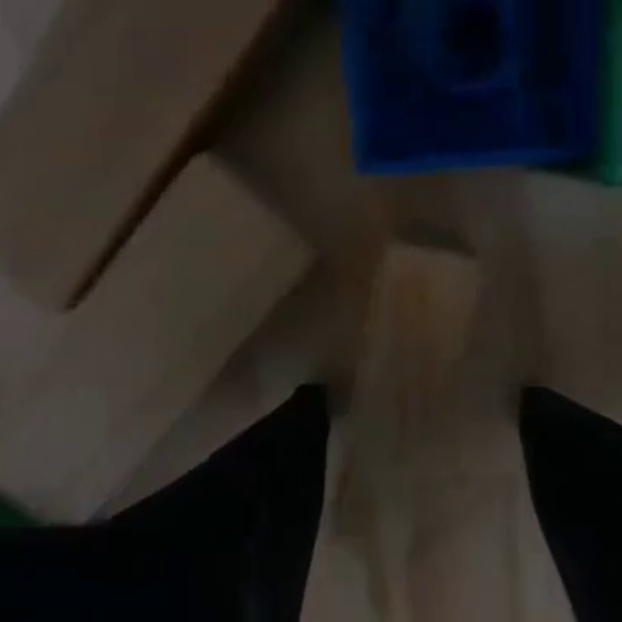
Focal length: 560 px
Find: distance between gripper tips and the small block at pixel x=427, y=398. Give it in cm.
0.4 cm
